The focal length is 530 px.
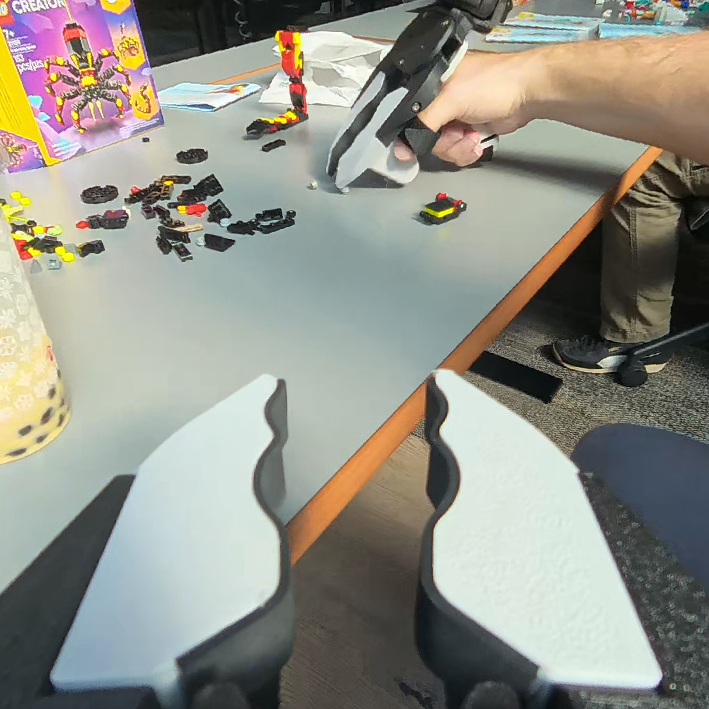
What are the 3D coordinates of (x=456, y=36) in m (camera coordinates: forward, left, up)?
(0.421, -0.076, 0.231)

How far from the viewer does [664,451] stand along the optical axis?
40.0 centimetres

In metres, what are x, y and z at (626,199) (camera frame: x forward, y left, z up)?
(1.073, -0.536, 0.294)

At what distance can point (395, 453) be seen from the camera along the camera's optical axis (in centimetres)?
116.3

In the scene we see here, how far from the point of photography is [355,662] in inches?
31.88

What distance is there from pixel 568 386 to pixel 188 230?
3.762 ft

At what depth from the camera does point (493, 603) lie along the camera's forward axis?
0.066 metres

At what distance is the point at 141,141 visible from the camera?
0.615m

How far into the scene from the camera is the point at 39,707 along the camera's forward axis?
54 millimetres

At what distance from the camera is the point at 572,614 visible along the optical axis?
0.212 ft

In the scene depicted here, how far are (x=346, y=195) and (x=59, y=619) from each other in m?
0.454

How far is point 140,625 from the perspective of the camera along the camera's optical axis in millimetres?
63

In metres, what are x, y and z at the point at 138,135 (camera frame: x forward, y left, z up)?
(0.636, 0.245, 0.242)

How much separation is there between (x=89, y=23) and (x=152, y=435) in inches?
19.62

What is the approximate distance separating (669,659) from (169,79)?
952mm

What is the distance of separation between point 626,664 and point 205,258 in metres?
0.384

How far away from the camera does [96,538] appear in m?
0.077
